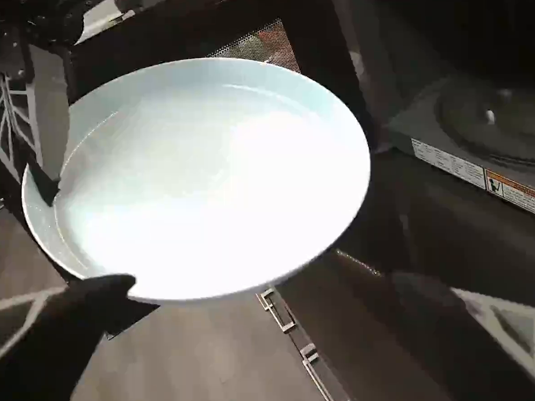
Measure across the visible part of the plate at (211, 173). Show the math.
Physical size ≈ 18.2 cm
Opposite edges: (22, 201), (369, 157)
Apparent size = √((369 − 22)² + (201 − 157)²) = 350 px
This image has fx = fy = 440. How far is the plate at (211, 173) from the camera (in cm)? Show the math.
Depth = focal length × physical size / apparent size = 440 × 18.2 / 350 = 22.9 cm
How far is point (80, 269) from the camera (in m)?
0.196
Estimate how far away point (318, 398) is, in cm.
125.0
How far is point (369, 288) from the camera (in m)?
0.424
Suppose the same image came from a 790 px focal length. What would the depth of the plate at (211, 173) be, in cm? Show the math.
Depth = focal length × physical size / apparent size = 790 × 18.2 / 350 = 41.1 cm
